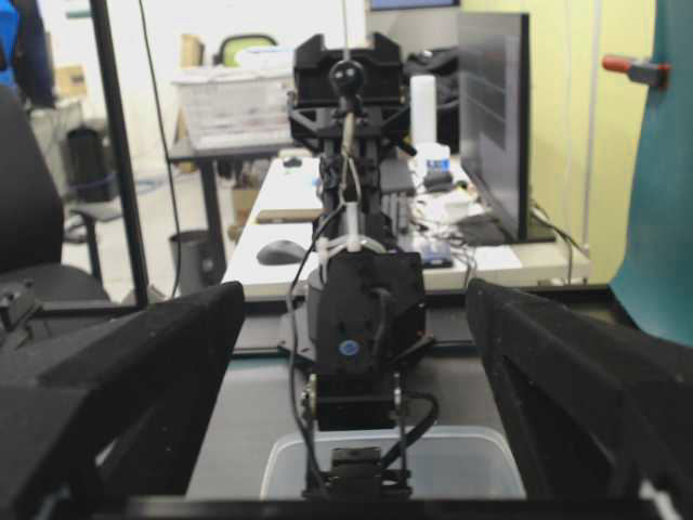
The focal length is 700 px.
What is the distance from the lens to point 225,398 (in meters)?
0.762

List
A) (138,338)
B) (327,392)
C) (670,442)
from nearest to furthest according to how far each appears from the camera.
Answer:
1. (670,442)
2. (138,338)
3. (327,392)

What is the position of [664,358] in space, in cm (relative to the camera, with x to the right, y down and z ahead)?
(4.3, 1.2, 9.4)

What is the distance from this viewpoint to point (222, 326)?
14.1 cm

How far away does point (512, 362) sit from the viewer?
0.417 ft

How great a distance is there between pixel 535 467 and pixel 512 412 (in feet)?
0.041

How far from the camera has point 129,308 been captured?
100.3 cm

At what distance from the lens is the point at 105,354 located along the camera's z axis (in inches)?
3.90

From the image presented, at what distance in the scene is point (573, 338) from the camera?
104 mm

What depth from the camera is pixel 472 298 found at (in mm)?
151

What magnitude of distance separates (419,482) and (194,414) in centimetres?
47.7

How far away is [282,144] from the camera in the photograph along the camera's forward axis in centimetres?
210.0

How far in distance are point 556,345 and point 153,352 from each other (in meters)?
0.060

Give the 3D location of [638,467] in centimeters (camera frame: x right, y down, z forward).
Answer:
(3.4, 2.3, 8.0)

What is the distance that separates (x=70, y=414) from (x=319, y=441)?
51.5 cm

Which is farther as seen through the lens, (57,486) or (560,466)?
(560,466)

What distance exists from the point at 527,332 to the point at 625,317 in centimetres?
84.9

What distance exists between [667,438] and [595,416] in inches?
0.55

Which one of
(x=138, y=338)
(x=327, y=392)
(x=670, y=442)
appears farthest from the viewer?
(x=327, y=392)

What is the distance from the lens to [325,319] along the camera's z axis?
0.504 m

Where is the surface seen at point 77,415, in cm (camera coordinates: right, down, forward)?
(-3.1, 1.7, 8.2)

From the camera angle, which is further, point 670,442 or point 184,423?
point 184,423

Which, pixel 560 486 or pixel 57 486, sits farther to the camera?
pixel 560 486
